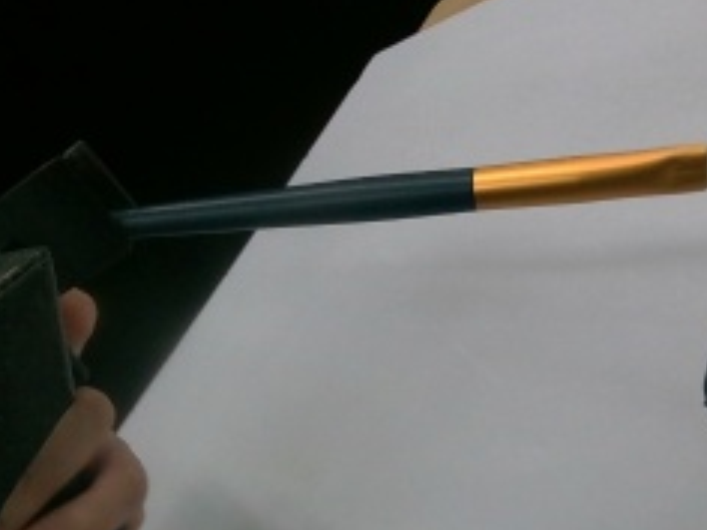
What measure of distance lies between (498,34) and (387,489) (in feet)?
1.029

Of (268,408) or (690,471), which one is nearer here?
(690,471)

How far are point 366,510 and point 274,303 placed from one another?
0.630 ft

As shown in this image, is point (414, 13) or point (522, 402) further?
point (414, 13)

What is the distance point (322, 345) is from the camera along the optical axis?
0.346 metres

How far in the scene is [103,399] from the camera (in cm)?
20.3

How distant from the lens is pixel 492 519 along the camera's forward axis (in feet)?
0.668

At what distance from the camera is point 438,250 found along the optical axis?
32.3 cm

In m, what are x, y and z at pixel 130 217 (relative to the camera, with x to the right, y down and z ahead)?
(-0.046, -0.010, 0.135)

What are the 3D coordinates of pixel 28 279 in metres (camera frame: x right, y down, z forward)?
(-0.039, 0.002, 0.078)

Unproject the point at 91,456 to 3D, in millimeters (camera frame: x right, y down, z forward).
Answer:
(-81, 59, 199)

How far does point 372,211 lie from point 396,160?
0.307 m

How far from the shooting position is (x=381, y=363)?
0.297 m

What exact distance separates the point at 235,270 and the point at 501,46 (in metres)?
0.249

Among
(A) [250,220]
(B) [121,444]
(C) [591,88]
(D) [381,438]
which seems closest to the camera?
(A) [250,220]

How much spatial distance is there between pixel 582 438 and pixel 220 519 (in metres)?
0.190

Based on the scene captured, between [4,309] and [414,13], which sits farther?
[414,13]

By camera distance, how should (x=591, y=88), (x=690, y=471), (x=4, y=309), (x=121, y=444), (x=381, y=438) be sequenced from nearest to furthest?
(x=4, y=309), (x=690, y=471), (x=121, y=444), (x=381, y=438), (x=591, y=88)

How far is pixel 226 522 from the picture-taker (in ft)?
1.006

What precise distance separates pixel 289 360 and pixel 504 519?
183mm

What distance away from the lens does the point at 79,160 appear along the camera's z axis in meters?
0.131

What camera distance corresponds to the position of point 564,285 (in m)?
0.246

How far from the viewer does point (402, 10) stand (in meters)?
1.460
